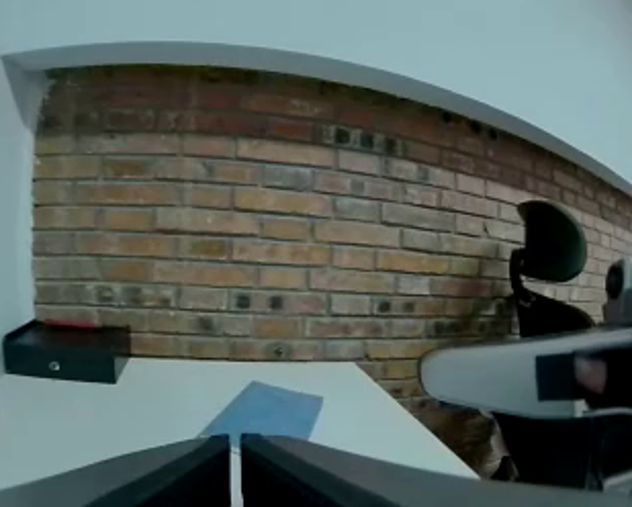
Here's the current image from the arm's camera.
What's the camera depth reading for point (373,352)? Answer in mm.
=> approximately 814 millimeters
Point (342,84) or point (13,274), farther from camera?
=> point (342,84)
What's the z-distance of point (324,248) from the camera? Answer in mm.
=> approximately 755 millimeters
